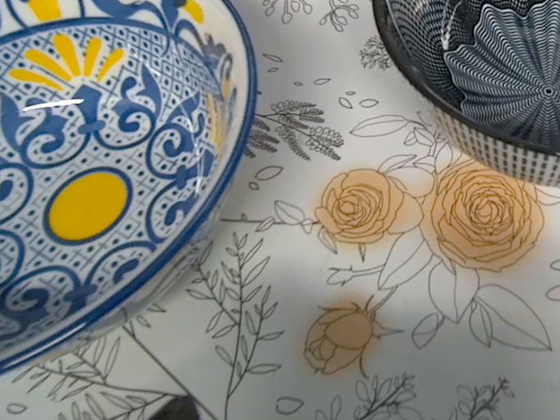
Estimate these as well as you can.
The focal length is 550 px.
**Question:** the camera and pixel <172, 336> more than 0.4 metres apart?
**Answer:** No

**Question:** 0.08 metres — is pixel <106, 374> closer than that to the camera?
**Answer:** No

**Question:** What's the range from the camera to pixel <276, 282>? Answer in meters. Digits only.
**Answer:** 0.182

